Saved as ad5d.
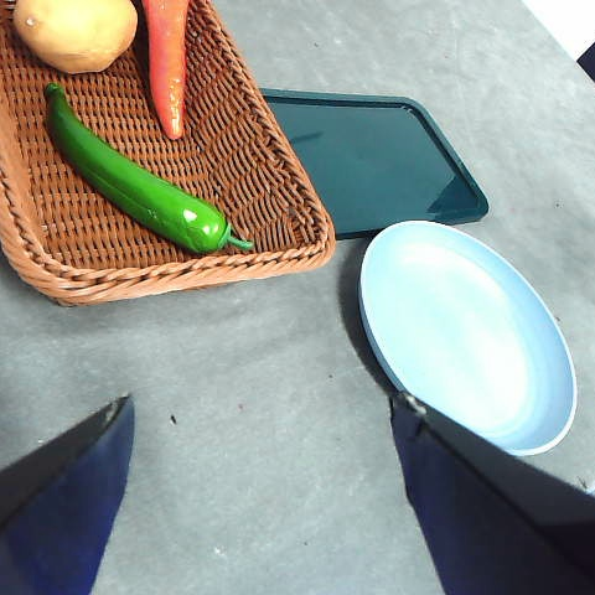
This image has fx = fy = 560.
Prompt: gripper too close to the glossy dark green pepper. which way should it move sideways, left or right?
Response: right

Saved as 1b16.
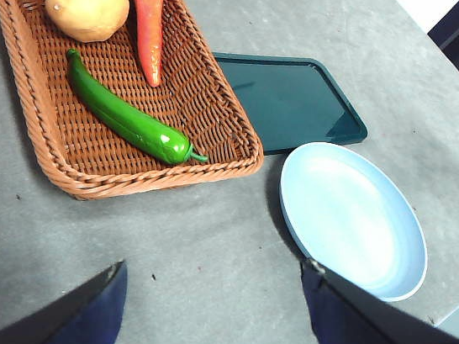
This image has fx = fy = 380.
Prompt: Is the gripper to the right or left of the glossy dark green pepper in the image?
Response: right

